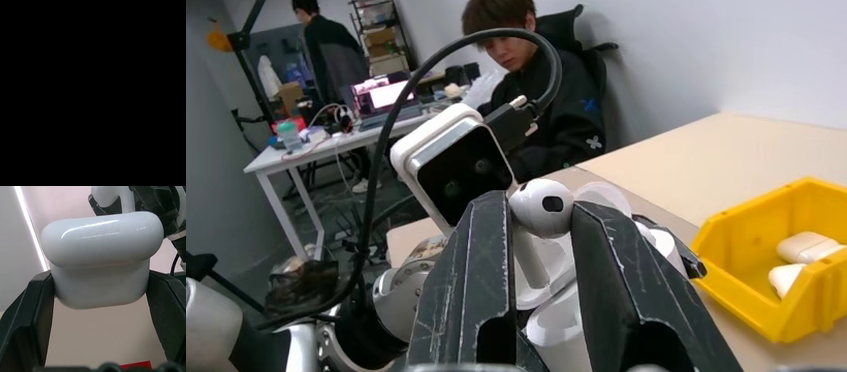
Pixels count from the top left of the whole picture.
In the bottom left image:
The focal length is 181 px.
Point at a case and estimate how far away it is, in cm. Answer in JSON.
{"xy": [103, 260], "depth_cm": 7.4}
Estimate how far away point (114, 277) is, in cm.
8.6
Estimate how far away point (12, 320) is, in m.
0.062
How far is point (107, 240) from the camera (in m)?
0.070
